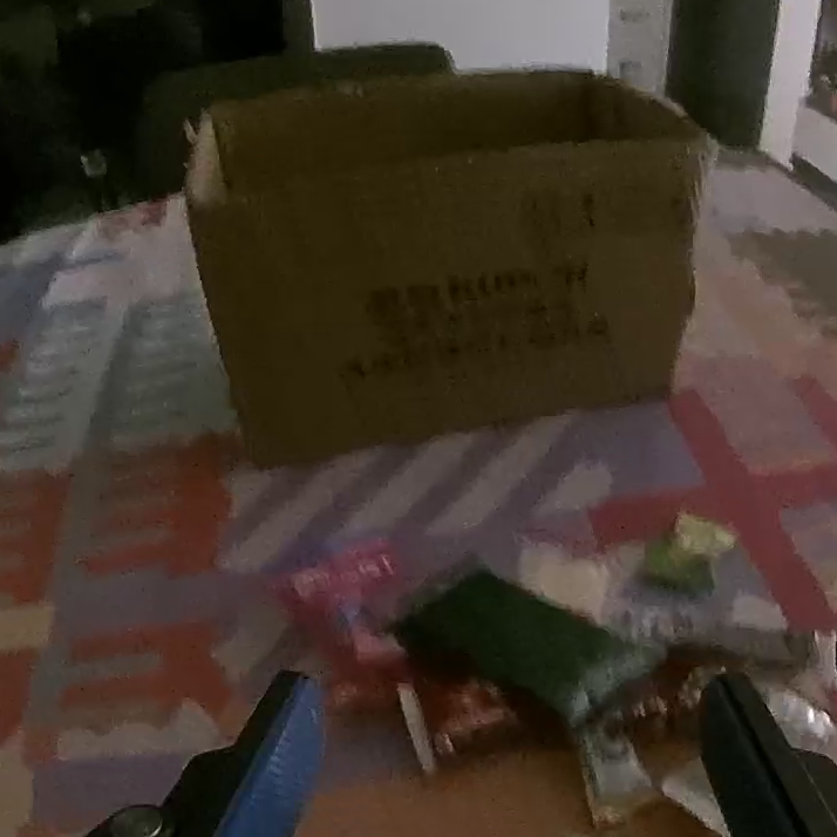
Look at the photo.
Not the pixel distance, the real one: how far is the green packet @ <483, 621> from the cardboard box @ <444, 251>?
a) 0.073 meters
b) 0.153 meters
b
Give me the longest visible dimension of the green packet @ <483, 621>.
a) 0.083 meters
b) 0.129 meters
c) 0.202 meters
a
